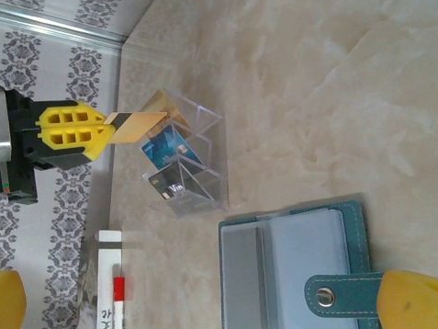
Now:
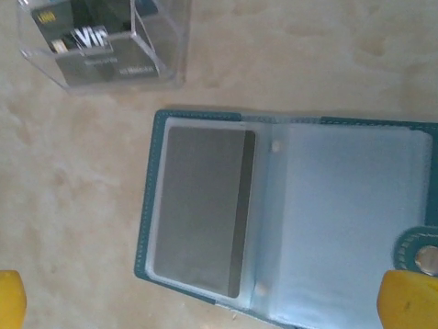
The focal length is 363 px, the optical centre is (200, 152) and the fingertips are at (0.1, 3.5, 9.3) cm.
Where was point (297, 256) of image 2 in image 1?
[291, 311]
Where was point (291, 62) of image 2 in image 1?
[276, 176]
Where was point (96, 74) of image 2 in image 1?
[187, 208]
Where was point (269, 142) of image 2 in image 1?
[266, 233]
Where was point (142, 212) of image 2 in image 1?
[221, 295]
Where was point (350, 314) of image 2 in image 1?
out of view
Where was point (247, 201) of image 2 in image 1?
[263, 277]
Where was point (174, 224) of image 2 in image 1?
[233, 300]
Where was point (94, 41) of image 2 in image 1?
[178, 190]
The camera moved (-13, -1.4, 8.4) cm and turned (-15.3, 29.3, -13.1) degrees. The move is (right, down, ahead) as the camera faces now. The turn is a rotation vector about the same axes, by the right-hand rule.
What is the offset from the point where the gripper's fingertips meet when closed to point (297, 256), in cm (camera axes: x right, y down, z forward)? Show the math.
Match in image 1: (291, 311)
Lens distortion: small
With the camera's turn undone = (291, 311) rotated by (15.3, -29.3, 13.1) degrees = (76, 201)
Shift in x = 76 − 297 = -221 px
Pixels from centre = 76 − 200 = -124 px
Depth = (focal length × move right − pixels from centre × move ahead) / shift = (363 × (-13) − (-124) × 8.4) / (-221) = (-4719 − (-1041.6)) / (-221) = -3677.4 / (-221) = 16.6 cm
Right of the camera = (x − centre x) × depth / focal length = (297 − 200) × 16.6 / 363 = 4.4 cm
Down from the camera = (y − centre y) × depth / focal length = (256 − 152) × 16.6 / 363 = 4.8 cm
Offset = (right, down, depth) − fingertips = (4.4, 4.8, 16.6) − (0.1, 3.5, 9.3) = (4.3, 1.3, 7.3) cm
Would closing now pinch that exact spot? no
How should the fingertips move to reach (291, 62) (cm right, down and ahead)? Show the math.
Match in image 1: (276, 176)
Lens distortion: small
With the camera's turn undone = (276, 176) rotated by (15.3, -29.3, 13.1) degrees = (90, 71)
Shift in x = 90 − 291 = -201 px
Pixels from centre = 90 − 200 = -110 px
Depth = (focal length × move right − pixels from centre × move ahead) / shift = (363 × (-13) − (-110) × 8.4) / (-201) = (-4719 − (-924)) / (-201) = -3795 / (-201) = 18.9 cm
Right of the camera = (x − centre x) × depth / focal length = (291 − 200) × 18.9 / 363 = 4.7 cm
Down from the camera = (y − centre y) × depth / focal length = (62 − 152) × 18.9 / 363 = -4.7 cm
Offset = (right, down, depth) − fingertips = (4.7, -4.7, 18.9) − (0.1, 3.5, 9.3) = (4.6, -8.2, 9.6) cm
Would closing now pinch that exact spot? no
